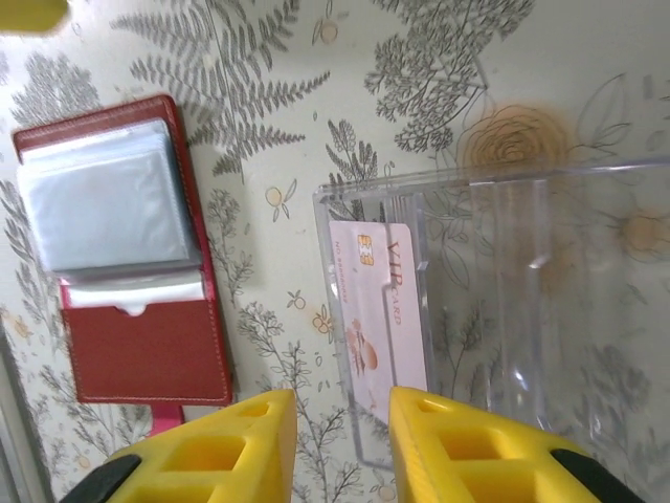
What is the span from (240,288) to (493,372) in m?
0.125

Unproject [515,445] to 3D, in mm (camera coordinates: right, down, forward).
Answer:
(28, 31, 64)

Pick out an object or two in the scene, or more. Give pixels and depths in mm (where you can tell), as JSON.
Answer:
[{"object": "card holder", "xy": [146, 356], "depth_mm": 223}, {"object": "clear plastic box", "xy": [503, 263]}]

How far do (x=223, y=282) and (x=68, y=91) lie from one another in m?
0.128

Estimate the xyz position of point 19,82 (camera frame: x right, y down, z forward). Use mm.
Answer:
(-171, -90, 217)

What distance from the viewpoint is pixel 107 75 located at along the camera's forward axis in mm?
202

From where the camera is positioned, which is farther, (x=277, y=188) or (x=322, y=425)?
(x=322, y=425)

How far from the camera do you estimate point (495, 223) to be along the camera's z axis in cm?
16.6

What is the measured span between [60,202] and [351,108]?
0.520 ft

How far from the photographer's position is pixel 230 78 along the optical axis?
0.184 metres

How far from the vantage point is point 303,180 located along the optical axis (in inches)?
7.28

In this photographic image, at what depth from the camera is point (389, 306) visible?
0.488ft

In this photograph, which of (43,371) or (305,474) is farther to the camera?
(43,371)

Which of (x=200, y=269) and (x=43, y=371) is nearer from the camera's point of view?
(x=200, y=269)

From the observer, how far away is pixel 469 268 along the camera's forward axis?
17.2 centimetres

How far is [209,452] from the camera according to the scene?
7.2cm

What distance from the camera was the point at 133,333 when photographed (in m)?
0.223

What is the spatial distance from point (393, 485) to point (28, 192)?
0.243 m
